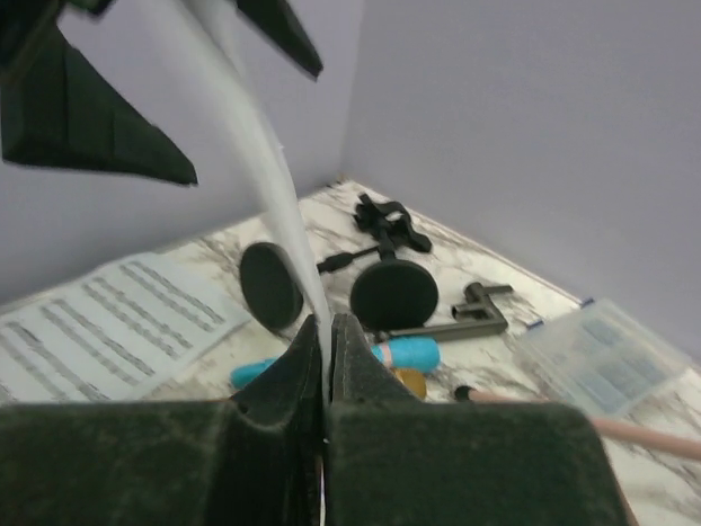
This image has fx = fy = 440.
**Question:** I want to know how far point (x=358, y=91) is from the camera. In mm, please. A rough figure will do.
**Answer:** 855

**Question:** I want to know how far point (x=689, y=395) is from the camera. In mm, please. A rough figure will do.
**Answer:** 562

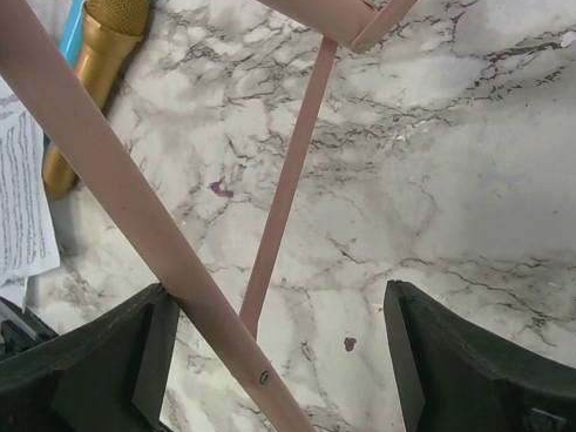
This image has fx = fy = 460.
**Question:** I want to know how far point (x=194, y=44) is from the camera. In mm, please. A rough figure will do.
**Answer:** 360

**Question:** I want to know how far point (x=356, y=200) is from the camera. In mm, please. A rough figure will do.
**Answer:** 264

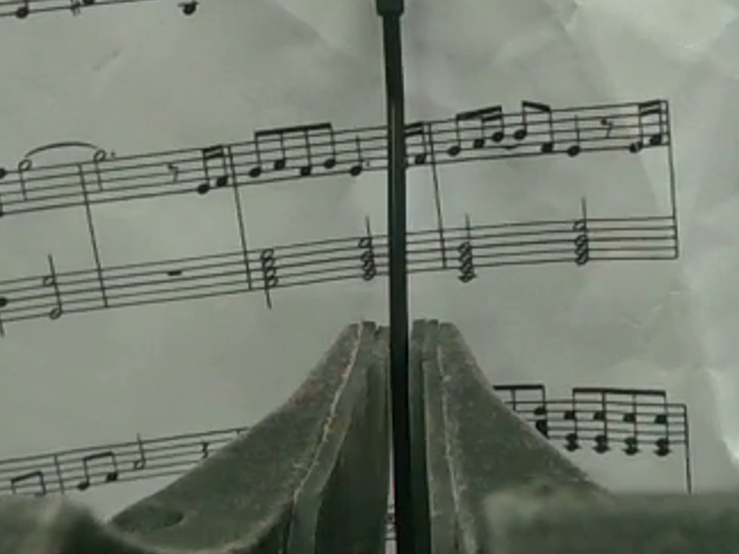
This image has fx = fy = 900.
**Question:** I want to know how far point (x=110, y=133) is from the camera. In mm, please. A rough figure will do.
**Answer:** 159

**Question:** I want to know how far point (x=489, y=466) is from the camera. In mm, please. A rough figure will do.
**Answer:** 86

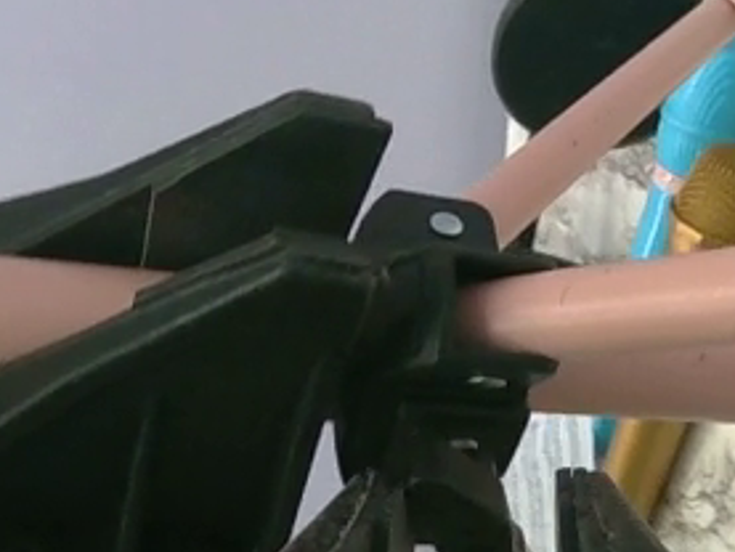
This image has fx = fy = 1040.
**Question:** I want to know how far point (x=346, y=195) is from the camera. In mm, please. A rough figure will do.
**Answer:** 160

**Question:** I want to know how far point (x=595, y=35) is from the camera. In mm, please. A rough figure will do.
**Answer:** 497

